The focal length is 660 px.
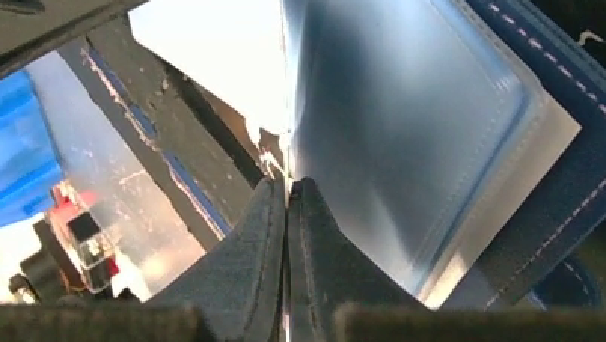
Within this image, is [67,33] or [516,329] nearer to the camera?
[516,329]

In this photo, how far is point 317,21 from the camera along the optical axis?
14.2 centimetres

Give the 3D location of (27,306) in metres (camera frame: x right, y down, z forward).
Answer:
(-0.014, 0.007, 0.034)

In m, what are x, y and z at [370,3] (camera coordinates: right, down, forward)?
(0.013, -0.033, 0.126)

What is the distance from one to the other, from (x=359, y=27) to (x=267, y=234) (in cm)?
5.0

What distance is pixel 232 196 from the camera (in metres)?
0.313

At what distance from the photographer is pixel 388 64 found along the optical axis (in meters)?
0.130

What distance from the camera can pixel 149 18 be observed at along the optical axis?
193 millimetres

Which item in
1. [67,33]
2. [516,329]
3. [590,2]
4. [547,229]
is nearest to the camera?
[516,329]

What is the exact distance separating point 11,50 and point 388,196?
9.9cm

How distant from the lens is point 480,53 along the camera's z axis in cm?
11.2

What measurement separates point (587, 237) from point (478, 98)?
0.132 ft

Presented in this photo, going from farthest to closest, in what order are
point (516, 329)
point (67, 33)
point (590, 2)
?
point (67, 33), point (590, 2), point (516, 329)

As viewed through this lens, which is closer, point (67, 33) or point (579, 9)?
point (579, 9)

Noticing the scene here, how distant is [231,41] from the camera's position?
17.3 centimetres

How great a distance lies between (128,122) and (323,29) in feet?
0.820

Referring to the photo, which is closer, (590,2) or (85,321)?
(85,321)

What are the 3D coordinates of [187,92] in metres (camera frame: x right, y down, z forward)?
(-0.052, -0.036, 0.294)

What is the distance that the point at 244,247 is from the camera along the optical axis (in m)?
0.100

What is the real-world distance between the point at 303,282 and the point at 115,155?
0.396m

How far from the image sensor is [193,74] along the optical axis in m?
0.196

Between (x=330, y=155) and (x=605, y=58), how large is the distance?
69 mm

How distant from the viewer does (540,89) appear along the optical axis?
10.9cm
